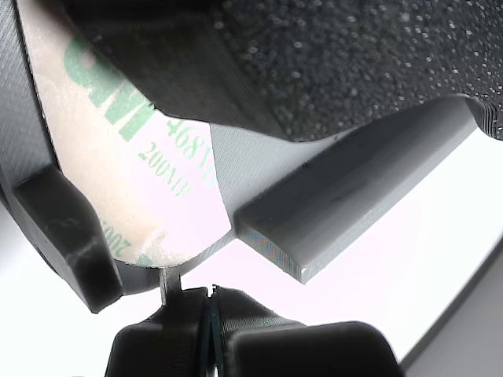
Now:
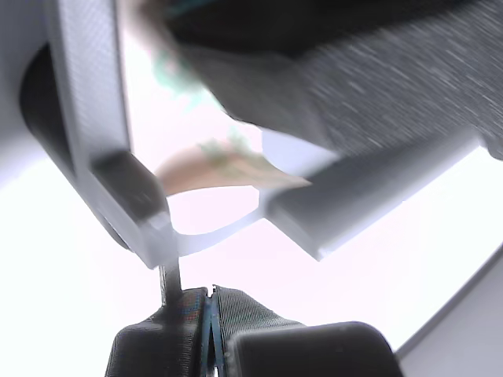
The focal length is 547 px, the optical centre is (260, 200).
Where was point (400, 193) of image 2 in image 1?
[387, 193]
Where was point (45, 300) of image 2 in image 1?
[16, 340]
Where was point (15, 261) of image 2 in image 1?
out of view
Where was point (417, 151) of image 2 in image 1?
[403, 144]
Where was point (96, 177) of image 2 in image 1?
[16, 198]
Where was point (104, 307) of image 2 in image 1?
[81, 344]
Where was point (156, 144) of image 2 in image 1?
[87, 155]
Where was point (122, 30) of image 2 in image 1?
[26, 21]
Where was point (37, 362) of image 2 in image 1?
out of view
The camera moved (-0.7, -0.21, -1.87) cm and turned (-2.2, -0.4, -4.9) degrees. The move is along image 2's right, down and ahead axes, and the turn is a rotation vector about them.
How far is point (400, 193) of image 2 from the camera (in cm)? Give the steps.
Same point in image 1: (387, 193)
Lens distortion: small
With the camera's turn undone = (387, 193) rotated by (2.2, 0.4, 4.9) degrees = (392, 183)
Shift in y = 183 − 193 = -10 px
Pixels from centre = 183 − 200 = -17 px
Depth = (focal length × move down − pixels from centre × move ahead) / shift = (547 × (-0.21) − (-17) × (-1.87)) / (-10) = (-114.87 − 31.79) / (-10) = -146.66 / (-10) = 14.7 cm
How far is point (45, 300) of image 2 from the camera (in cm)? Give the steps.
Same point in image 1: (16, 340)
Lens distortion: too large to triangulate
Depth by eye ≈ 18.9 cm
